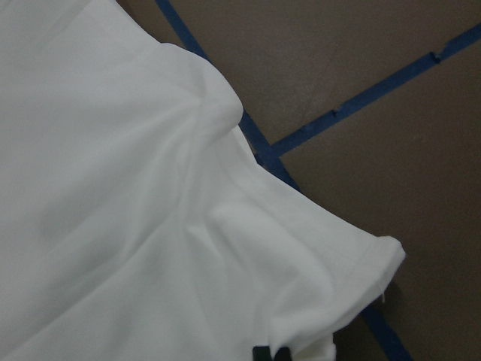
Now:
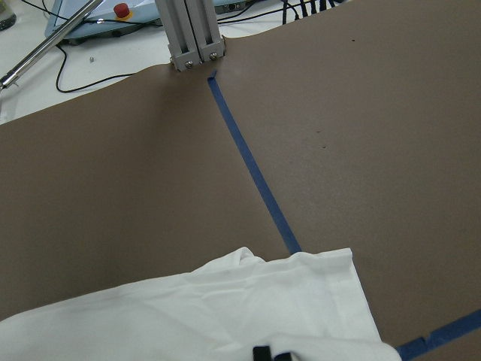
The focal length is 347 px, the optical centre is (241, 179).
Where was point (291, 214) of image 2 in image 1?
[199, 29]
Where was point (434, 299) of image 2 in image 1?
[347, 73]
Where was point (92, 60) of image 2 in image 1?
out of view
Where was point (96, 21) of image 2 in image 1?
out of view
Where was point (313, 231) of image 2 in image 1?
[221, 39]
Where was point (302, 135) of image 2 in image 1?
out of view
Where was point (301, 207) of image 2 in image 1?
[210, 20]
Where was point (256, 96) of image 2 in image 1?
out of view
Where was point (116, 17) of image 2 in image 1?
out of view
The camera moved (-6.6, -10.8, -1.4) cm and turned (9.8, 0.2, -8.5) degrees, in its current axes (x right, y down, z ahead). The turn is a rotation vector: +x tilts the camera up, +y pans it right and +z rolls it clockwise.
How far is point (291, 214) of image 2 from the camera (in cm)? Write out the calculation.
In image 1: (199, 29)
Lens distortion: small
Corrected for the turn = (199, 29) rotated by (-9.8, -0.2, 8.5) degrees = (217, 91)
Shift in y = 91 - 214 = -123 px
Pixels from centre = 91 - 179 = -88 px
Depth = (focal length * move down - pixels from centre * move ahead) / shift = (347 * (-10.8) - (-88) * (-1.4)) / (-123) = (-3747.6 - 123.2) / (-123) = -3870.8 / (-123) = 31.5 cm
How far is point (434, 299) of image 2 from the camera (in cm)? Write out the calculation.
In image 1: (347, 73)
Lens distortion: small
Corrected for the turn = (347, 73) rotated by (-9.8, -0.2, 8.5) degrees = (352, 151)
Shift in y = 151 - 299 = -148 px
Pixels from centre = 151 - 179 = -28 px
Depth = (focal length * move down - pixels from centre * move ahead) / shift = (347 * (-10.8) - (-28) * (-1.4)) / (-148) = (-3747.6 - 39.2) / (-148) = -3786.8 / (-148) = 25.6 cm
